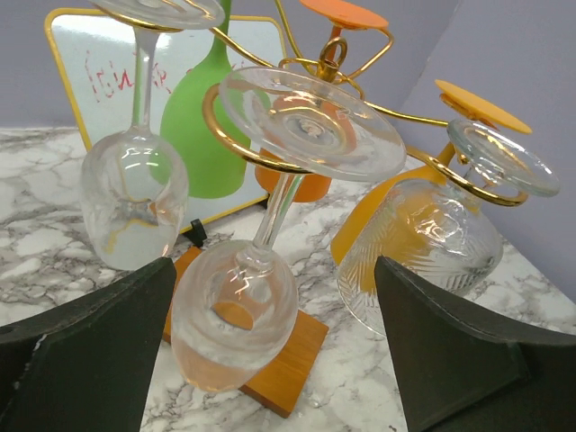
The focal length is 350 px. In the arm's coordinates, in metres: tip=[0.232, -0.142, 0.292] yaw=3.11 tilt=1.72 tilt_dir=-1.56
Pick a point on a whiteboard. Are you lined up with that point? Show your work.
Whiteboard: at (93, 45)
Where the gripper would land if lowered straight down: (275, 265)
Gap right in the image ≈ -0.208 m
Gap up in the image ≈ 0.326 m
Image right, in the arm's axes = (cos(yaw), sin(yaw)) = (cos(3.11), sin(3.11)) = (-1.000, 0.032)
Image up, in the arm's axes = (-sin(yaw), cos(yaw)) = (-0.032, -1.000)
Move = gap right · image right + gap up · image up = -0.208 · (-1.000, 0.032) + 0.326 · (-0.032, -1.000) = (0.198, -0.333) m
New position = tip + move = (0.232, -0.142) + (0.198, -0.333) = (0.430, -0.475) m
Distance to move = √(0.198² + (-0.333)²) = 0.387 m
Lined up (within 0.02 m)? 0.387 ≥ 0.02, so no
